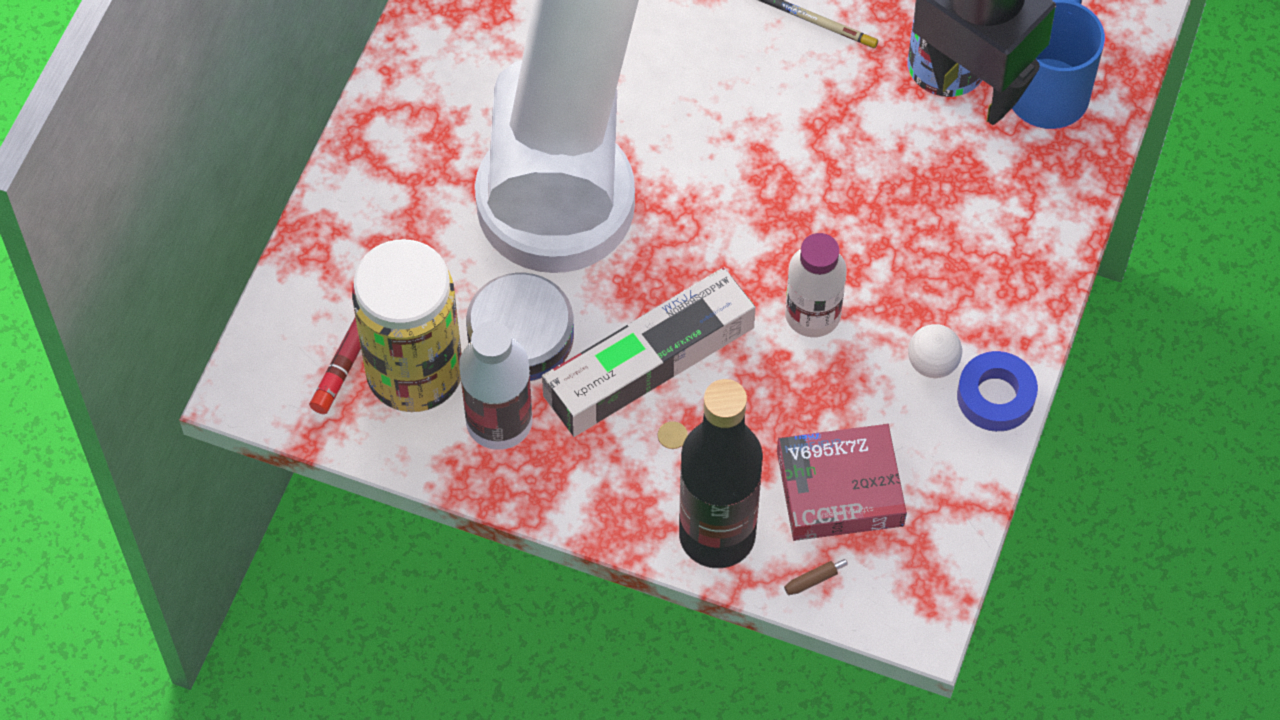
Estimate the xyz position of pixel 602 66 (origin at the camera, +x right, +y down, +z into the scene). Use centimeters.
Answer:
(-2.8, -21.6, 216.3)

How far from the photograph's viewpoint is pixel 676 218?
2.40 metres

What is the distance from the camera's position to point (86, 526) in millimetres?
2970

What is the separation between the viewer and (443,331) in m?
2.23

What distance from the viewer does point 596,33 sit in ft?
6.95

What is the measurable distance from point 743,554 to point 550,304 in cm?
25.5

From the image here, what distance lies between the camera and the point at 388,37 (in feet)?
8.15

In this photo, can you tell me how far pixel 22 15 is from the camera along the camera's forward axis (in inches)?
128.26

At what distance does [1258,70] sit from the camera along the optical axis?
10.581ft

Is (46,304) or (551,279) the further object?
(551,279)

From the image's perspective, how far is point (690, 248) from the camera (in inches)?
94.09

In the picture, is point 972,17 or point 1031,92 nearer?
point 972,17

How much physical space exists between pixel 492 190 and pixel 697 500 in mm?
308

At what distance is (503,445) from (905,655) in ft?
1.16

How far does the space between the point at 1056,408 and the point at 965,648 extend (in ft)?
2.76

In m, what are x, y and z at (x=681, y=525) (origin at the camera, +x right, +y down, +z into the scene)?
(0.032, 0.126, 2.237)
